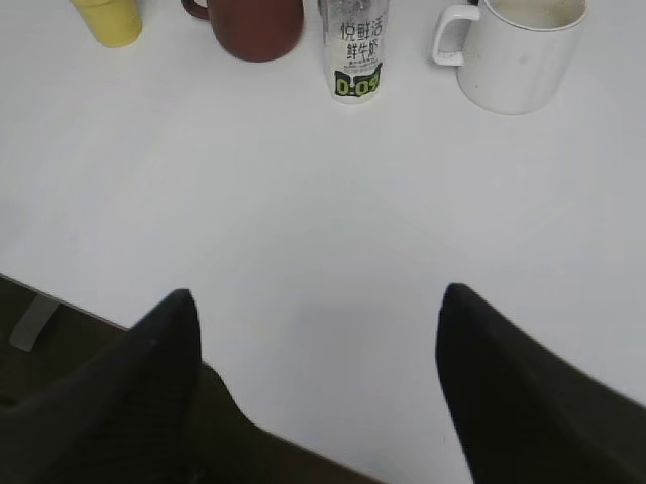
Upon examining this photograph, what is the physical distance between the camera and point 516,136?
424mm

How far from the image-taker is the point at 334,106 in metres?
0.447

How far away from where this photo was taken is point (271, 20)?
17.37 inches

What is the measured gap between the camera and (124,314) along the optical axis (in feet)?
1.169

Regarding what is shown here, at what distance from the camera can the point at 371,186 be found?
40.3 cm

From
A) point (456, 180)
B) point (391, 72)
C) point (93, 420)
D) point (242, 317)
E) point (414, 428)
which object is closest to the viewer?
point (93, 420)

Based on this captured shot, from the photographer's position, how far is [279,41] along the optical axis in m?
0.462

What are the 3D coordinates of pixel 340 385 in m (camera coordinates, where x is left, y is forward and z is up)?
(-0.010, 0.326, -0.106)

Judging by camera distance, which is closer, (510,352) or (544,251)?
(510,352)

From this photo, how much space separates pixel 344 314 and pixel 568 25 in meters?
0.275

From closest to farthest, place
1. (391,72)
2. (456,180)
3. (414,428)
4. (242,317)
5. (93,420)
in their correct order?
(93,420) → (414,428) → (242,317) → (456,180) → (391,72)

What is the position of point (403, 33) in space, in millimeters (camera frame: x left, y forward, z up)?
(-77, 494, 189)

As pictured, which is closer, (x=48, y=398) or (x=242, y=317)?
(x=48, y=398)

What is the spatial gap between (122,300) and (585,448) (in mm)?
348

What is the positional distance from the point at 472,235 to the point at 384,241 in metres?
0.067

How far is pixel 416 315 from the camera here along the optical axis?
348 mm

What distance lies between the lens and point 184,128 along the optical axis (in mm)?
440

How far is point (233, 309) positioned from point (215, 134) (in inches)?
6.46

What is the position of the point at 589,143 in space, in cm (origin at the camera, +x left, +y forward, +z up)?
(-22.1, 41.8, 6.7)

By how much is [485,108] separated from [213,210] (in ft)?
0.826

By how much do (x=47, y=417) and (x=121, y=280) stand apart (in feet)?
1.047

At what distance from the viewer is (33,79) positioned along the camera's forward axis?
47.7 centimetres
